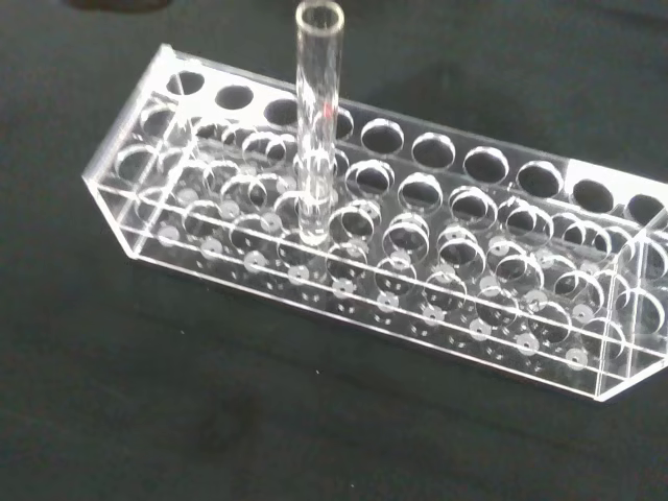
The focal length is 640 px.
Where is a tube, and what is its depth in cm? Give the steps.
Position in the image: (316, 124)
Edge pixels: (297, 121), (336, 121)
Apparent span = 336 - 297 = 39 px
Physical span: about 1.5 cm
Depth = focal length * physical span / apparent span = 640 * 1.5 / 39 = 24.6 cm
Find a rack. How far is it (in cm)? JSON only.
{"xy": [375, 261], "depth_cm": 27.9}
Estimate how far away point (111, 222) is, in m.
0.302
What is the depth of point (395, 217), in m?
0.286
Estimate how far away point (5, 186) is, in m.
0.349
